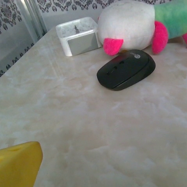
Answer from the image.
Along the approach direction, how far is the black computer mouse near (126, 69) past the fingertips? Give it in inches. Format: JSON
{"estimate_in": 5.8}

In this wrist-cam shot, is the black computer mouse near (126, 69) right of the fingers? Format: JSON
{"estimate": true}

